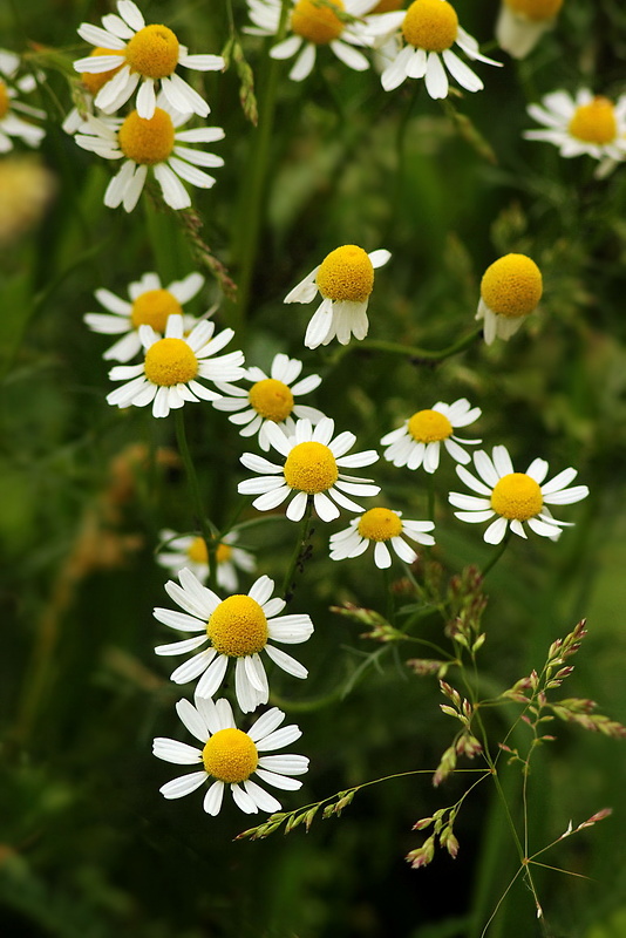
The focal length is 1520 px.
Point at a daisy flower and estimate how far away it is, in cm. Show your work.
Location: (232, 637)
Edges: (155, 610), (307, 672)
Span in the image = √((307 − 155)² + (672 − 610)²) = 164 px
Actual span ≈ 2.1 cm
Depth = focal length × actual span / span in the image = 1520 × 2.1 / 164 = 19.5 cm
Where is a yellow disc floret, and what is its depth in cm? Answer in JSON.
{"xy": [512, 286], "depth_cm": 21.4}
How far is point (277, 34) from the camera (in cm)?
23.6
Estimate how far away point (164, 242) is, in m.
0.255
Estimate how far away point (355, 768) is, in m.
0.284
